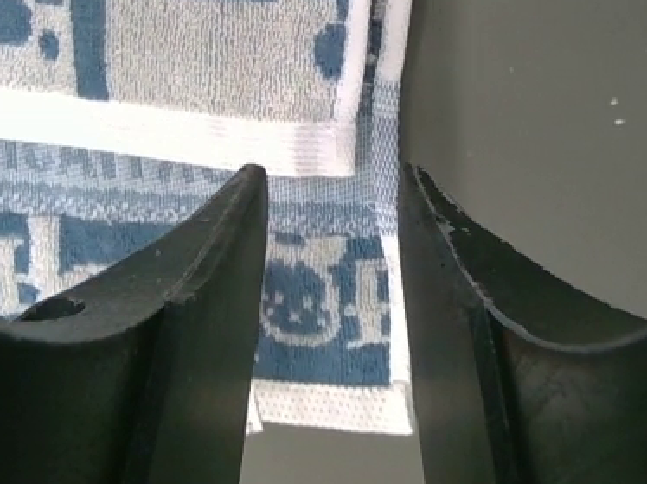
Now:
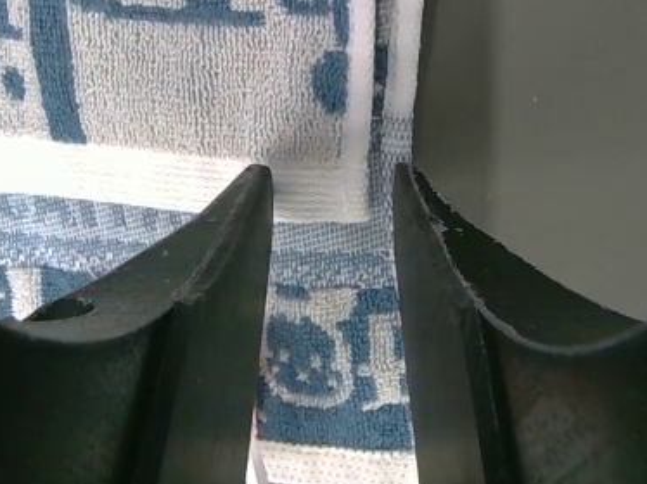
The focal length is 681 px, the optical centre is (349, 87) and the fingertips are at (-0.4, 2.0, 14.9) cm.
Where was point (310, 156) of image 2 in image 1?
[306, 116]
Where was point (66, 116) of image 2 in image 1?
[94, 75]
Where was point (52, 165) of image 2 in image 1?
[77, 119]
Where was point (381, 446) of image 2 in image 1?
[362, 383]
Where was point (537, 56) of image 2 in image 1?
[508, 34]
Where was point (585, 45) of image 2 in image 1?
[550, 26]
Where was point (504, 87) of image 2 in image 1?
[478, 61]
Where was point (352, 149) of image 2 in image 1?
[343, 110]
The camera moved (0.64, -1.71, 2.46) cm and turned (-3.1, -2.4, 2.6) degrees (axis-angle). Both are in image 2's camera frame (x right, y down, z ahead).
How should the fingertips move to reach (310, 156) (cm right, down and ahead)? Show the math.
In image 1: (306, 116)
Lens distortion: small
With the camera's turn undone = (306, 116) rotated by (3.1, 2.4, -2.6) degrees = (335, 80)
Parallax in y = 80 − 156 = -76 px
Pixels from centre = 80 − 87 = -7 px
Depth = (focal length × move down − pixels from centre × move ahead) / parallax = (681 × (-1.71) − (-7) × 2.46) / (-76) = (-1164.51 − (-17.22)) / (-76) = -1147.29 / (-76) = 15.1 cm
Right of the camera = (x − centre x) × depth / focal length = (310 − 349) × 15.1 / 681 = -0.9 cm
Down from the camera = (y − centre y) × depth / focal length = (156 − 87) × 15.1 / 681 = 1.5 cm
From the fingertips = (right, down, depth) − fingertips = (-0.9, 1.5, 15.1) − (-0.4, 2.0, 14.9) = (-0.5, -0.5, 0.2) cm
Between the fingers? yes
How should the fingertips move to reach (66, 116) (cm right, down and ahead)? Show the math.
In image 1: (94, 75)
Lens distortion: small
With the camera's turn undone = (94, 75) rotated by (3.1, 2.4, -2.6) degrees = (124, 49)
Parallax in y = 49 − 116 = -67 px
Pixels from centre = 49 − 87 = -38 px
Depth = (focal length × move down − pixels from centre × move ahead) / parallax = (681 × (-1.71) − (-38) × 2.46) / (-67) = (-1164.51 − (-93.48)) / (-67) = -1071.03 / (-67) = 16.0 cm
Right of the camera = (x − centre x) × depth / focal length = (66 − 349) × 16.0 / 681 = -6.6 cm
Down from the camera = (y − centre y) × depth / focal length = (116 − 87) × 16.0 / 681 = 0.7 cm
From the fingertips = (right, down, depth) − fingertips = (-6.6, 0.7, 16.0) − (-0.4, 2.0, 14.9) = (-6.2, -1.3, 1.1) cm
Between the fingers? no
